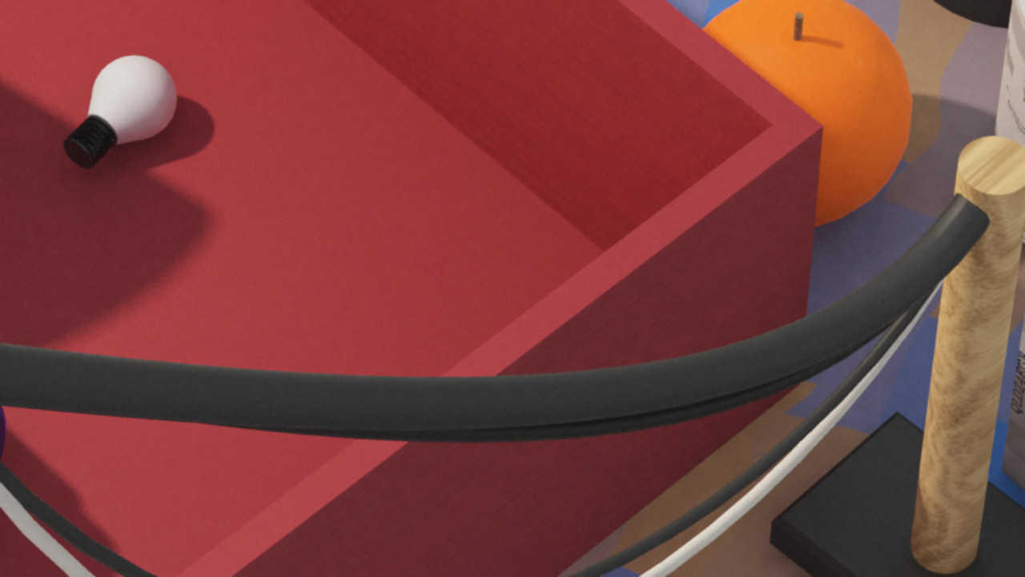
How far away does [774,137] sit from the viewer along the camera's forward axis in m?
1.308

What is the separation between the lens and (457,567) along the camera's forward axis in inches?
51.74

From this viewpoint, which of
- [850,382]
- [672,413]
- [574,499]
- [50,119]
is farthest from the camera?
[50,119]

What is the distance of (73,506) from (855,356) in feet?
0.765

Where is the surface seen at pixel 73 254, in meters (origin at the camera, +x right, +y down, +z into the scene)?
(-0.131, -0.010, 1.430)

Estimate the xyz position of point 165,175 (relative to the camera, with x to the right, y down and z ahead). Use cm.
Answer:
(-10.4, -3.4, 144.8)

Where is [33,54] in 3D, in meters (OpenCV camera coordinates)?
(-0.147, -0.072, 1.476)

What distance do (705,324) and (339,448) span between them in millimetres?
122

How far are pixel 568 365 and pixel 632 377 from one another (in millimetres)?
167

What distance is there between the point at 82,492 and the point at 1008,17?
328 millimetres

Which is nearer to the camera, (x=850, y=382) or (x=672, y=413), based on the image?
(x=672, y=413)

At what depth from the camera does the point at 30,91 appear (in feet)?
4.814

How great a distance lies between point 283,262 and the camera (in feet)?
4.686

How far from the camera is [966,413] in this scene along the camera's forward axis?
1.287m

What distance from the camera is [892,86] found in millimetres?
1405

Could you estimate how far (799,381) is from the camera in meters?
1.196

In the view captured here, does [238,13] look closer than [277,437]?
No

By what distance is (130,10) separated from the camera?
58.55 inches

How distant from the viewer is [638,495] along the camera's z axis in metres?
1.372

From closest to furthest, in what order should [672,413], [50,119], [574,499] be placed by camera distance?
[672,413]
[574,499]
[50,119]

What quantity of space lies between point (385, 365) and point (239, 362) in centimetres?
4.3

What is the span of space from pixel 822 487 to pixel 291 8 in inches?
9.62
